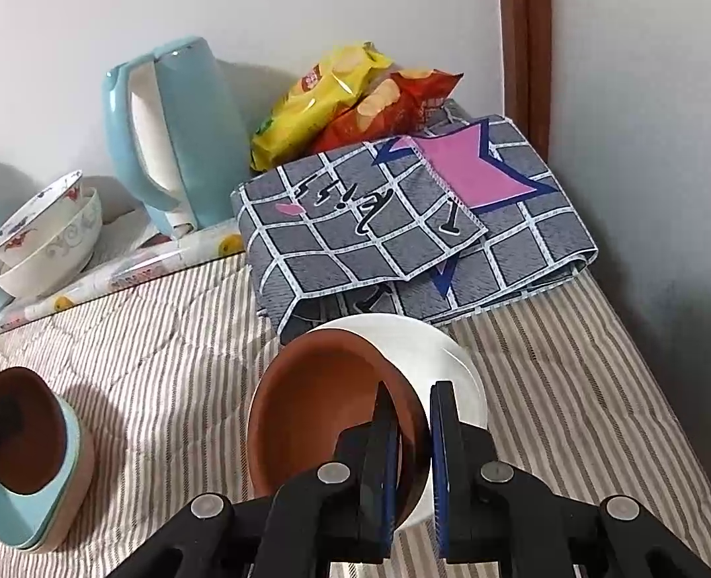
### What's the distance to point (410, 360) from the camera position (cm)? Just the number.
22.7

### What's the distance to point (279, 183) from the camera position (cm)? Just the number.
35.3

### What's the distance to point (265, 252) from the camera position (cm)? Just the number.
29.0

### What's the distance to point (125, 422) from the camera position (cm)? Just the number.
28.9

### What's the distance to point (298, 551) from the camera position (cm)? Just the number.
5.6

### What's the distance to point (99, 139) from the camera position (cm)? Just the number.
47.7

